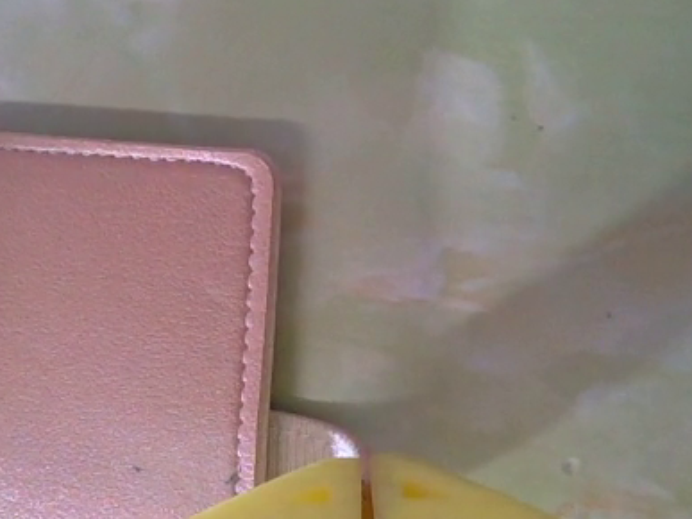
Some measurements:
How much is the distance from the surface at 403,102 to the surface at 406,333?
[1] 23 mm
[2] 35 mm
2

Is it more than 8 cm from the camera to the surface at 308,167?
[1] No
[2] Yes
2

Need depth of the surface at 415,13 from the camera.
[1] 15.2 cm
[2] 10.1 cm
2

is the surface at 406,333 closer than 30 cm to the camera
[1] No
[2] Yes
2

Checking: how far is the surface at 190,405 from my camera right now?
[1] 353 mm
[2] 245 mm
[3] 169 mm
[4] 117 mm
4

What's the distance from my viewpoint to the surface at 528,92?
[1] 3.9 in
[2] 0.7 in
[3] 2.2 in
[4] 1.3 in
1

